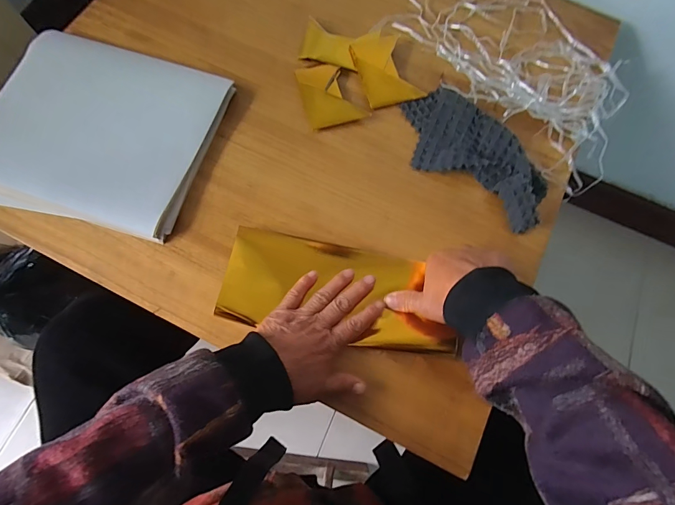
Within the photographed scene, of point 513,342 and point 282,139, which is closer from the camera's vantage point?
point 513,342

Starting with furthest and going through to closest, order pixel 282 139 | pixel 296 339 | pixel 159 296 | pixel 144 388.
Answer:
1. pixel 282 139
2. pixel 159 296
3. pixel 296 339
4. pixel 144 388

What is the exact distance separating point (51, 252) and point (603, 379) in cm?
50.7

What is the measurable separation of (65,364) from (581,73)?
0.753m

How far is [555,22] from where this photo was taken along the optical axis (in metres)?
0.520

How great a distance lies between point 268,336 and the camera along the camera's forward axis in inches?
13.10

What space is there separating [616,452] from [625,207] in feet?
3.094

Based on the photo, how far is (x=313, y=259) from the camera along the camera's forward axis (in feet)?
1.318

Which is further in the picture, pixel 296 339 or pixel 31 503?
pixel 296 339

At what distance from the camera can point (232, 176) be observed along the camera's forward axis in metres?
0.423

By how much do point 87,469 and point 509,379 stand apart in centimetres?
27.9

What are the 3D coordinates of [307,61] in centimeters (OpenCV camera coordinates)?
(-4.0, -25.2, 47.4)

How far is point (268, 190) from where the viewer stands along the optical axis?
1.377ft

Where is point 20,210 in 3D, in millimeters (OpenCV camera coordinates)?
(-348, -46, 395)

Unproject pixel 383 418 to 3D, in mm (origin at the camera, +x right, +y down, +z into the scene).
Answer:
(45, 162, 350)

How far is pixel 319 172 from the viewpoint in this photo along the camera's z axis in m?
0.430

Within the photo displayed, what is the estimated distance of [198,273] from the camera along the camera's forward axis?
38.8cm

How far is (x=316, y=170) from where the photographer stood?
431 mm

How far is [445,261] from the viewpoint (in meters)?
0.332

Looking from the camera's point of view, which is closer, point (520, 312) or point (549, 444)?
point (549, 444)

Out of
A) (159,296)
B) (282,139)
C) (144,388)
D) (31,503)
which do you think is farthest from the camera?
(282,139)

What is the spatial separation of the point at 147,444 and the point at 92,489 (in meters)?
0.036

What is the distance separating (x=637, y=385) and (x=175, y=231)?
0.417 metres
